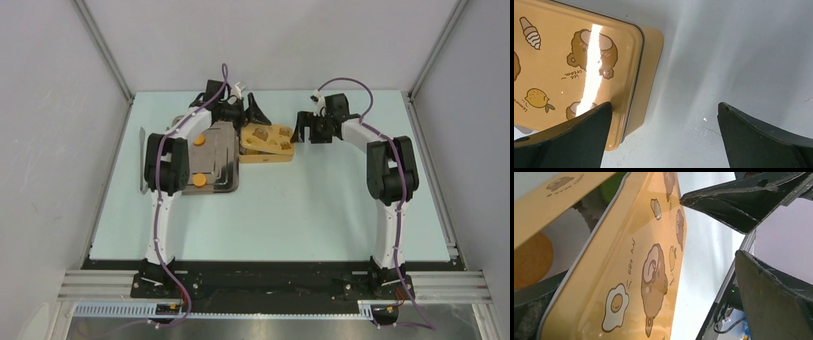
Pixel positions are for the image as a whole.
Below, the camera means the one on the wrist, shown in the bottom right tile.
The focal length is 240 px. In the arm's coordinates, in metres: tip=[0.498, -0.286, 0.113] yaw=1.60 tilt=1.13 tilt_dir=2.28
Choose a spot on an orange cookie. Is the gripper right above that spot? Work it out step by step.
Orange cookie: pixel (520, 260)
Going straight down, the gripper lands at: (578, 230)
Error right in the image ≈ -0.049 m
Error up in the image ≈ -0.008 m
Image right, in the arm's axes = (cos(yaw), sin(yaw)) = (cos(1.60), sin(1.60)) = (-0.029, 1.000)
Image up, in the arm's axes = (-sin(yaw), cos(yaw)) = (-1.000, -0.029)
Move = error right × image right + error up × image up = -0.049 × (-0.029, 1.000) + (-0.008) × (-1.000, -0.029) = (0.009, -0.049) m
New position = tip + move = (0.498, -0.286) + (0.009, -0.049) = (0.507, -0.335) m
Length of the move = √(0.009² + (-0.049)²) = 0.050 m
Lined up (within 0.02 m)? 0.050 ≥ 0.02, so no
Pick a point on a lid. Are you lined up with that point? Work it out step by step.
Lid: pixel (641, 272)
Going straight down, the gripper lands at: (578, 230)
Error right in the image ≈ -0.026 m, after correcting for the viewing angle (in raw pixels, the point is right of the landing spot)
Error up in the image ≈ -0.003 m
Image right, in the arm's axes = (cos(yaw), sin(yaw)) = (cos(1.60), sin(1.60)) = (-0.029, 1.000)
Image up, in the arm's axes = (-sin(yaw), cos(yaw)) = (-1.000, -0.029)
Move = error right × image right + error up × image up = -0.026 × (-0.029, 1.000) + (-0.003) × (-1.000, -0.029) = (0.004, -0.026) m
New position = tip + move = (0.498, -0.286) + (0.004, -0.026) = (0.502, -0.312) m
Length of the move = √(0.004² + (-0.026)²) = 0.026 m
Lined up (within 0.02 m)? 0.026 ≥ 0.02, so no
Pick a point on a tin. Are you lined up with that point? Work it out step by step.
Tin: pixel (545, 209)
Going straight down, the gripper lands at: (578, 230)
Error right in the image ≈ -0.043 m
Error up in the image ≈ 0.029 m
Image right, in the arm's axes = (cos(yaw), sin(yaw)) = (cos(1.60), sin(1.60)) = (-0.029, 1.000)
Image up, in the arm's axes = (-sin(yaw), cos(yaw)) = (-1.000, -0.029)
Move = error right × image right + error up × image up = -0.043 × (-0.029, 1.000) + 0.029 × (-1.000, -0.029) = (-0.028, -0.044) m
New position = tip + move = (0.498, -0.286) + (-0.028, -0.044) = (0.470, -0.330) m
Length of the move = √((-0.028)² + (-0.044)²) = 0.052 m
Lined up (within 0.02 m)? 0.052 ≥ 0.02, so no
